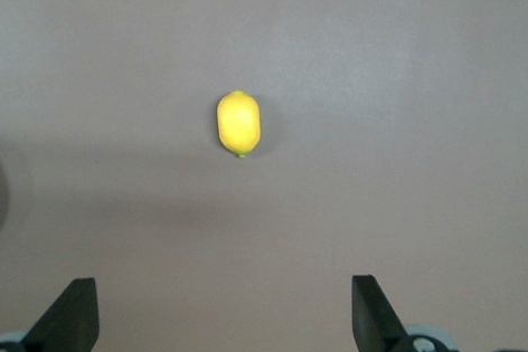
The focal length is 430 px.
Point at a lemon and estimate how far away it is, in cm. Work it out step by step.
Pixel: (239, 124)
Opposite edges: (238, 89), (238, 157)
Size in the image = 157 − 89 = 68 px
True size ≈ 9.1 cm
Distance from the camera = focal length × true size ÷ size in the image = 430 × 9.1 ÷ 68 = 57.5 cm
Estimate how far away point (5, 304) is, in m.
0.638
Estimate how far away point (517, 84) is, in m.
0.620
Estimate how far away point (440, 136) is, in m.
0.624
